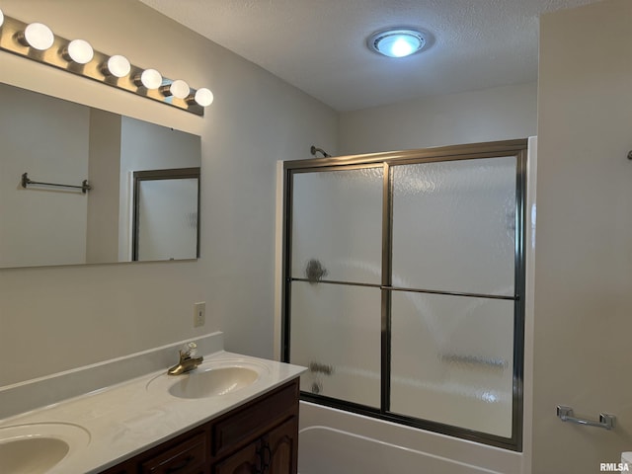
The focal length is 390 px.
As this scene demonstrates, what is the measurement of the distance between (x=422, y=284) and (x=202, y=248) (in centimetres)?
122

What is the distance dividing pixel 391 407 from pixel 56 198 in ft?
6.53

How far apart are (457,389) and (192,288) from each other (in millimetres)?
1535

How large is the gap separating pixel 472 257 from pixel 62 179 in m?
1.91

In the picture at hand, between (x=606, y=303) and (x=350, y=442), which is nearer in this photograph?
(x=606, y=303)

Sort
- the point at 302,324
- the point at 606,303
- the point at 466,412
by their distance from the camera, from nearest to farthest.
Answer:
the point at 606,303, the point at 466,412, the point at 302,324

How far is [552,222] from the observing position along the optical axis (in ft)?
5.66

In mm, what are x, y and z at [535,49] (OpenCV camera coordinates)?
(1201, -1023, 2111)

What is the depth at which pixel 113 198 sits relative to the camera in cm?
159

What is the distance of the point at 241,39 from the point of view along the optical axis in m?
2.04

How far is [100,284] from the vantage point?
5.08 feet

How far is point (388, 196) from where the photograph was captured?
7.51ft

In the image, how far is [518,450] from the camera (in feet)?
6.25

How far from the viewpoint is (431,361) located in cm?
220

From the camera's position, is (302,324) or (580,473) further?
(302,324)

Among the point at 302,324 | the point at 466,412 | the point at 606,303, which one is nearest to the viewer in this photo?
the point at 606,303

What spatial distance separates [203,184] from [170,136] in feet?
0.95

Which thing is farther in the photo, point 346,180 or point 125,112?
point 346,180

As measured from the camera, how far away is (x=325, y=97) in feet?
9.57

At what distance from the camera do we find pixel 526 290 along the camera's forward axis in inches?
74.2

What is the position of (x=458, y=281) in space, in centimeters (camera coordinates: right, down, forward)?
(78, 24, 211)

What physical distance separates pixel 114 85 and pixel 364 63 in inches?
54.8

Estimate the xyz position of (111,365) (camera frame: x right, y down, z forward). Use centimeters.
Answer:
(-83, 52, 156)
